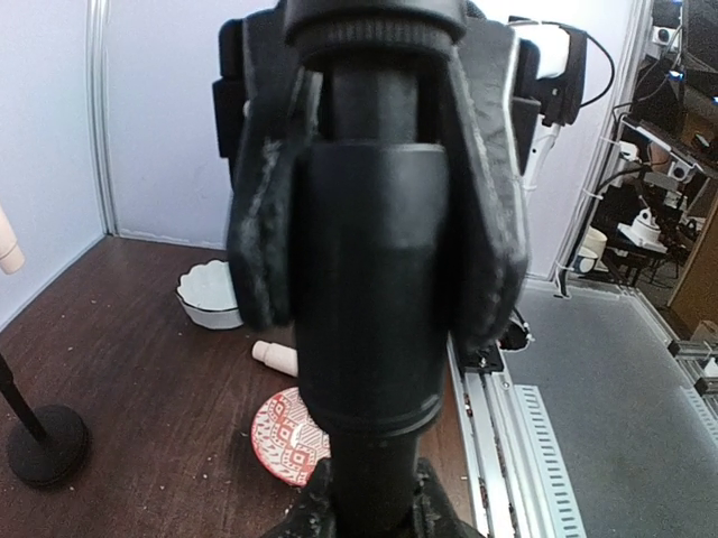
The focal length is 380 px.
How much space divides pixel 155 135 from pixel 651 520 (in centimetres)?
102.2

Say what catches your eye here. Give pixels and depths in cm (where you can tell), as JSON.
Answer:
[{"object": "white bowl", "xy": [211, 296], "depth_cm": 55.1}, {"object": "dish", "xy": [283, 441], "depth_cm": 36.2}, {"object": "stand", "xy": [48, 446]}]

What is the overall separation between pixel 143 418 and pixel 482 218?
446 millimetres

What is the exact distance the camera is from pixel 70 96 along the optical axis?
0.508 meters

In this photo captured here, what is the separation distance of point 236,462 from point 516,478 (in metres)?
0.308

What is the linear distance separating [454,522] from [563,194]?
2.477ft

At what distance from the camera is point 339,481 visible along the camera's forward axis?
2.64 inches

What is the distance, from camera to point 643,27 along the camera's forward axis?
467 millimetres

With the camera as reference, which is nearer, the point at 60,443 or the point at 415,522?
the point at 415,522

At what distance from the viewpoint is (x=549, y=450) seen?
40.0 cm

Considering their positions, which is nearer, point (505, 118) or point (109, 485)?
point (505, 118)

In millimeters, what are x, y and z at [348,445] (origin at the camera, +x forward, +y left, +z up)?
(62, 4, -29)

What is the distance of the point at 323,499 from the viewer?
71 millimetres

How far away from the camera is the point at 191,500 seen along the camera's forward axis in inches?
11.63

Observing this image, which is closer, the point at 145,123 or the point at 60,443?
the point at 60,443

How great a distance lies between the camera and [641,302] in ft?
2.509

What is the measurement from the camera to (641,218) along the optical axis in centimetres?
107.7

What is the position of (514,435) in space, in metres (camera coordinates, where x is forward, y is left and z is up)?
(0.416, -0.179, -0.192)
